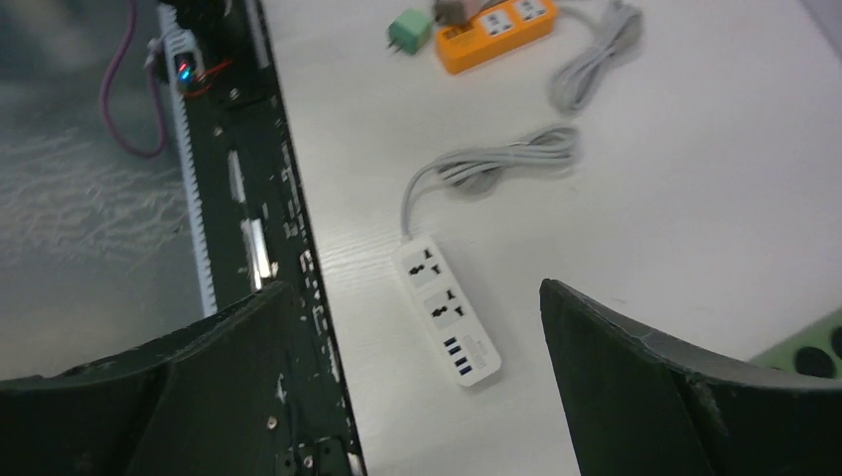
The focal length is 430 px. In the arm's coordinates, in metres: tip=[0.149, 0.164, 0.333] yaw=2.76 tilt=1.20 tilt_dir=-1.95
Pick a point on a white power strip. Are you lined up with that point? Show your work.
White power strip: at (469, 354)
Spot straight below the gripper: (421, 347)
Offset right in the picture ≈ 0.048 m
Offset up in the picture ≈ -0.009 m
Picture right, in the arm's axes = (cos(yaw), sin(yaw)) = (cos(2.76), sin(2.76)) = (-0.928, 0.372)
Picture up, in the arm's axes = (-sin(yaw), cos(yaw)) = (-0.372, -0.928)
Move = offset right * picture right + offset up * picture up = 0.048 * (-0.928, 0.372) + (-0.009) * (-0.372, -0.928) = (-0.041, 0.026) m
Goal = tip + move = (0.149, 0.164) + (-0.041, 0.026) = (0.108, 0.190) m
Length of the move = sqrt((-0.041)^2 + 0.026^2) = 0.049 m
Lined up (within 0.02 m)? 0.049 >= 0.02, so no
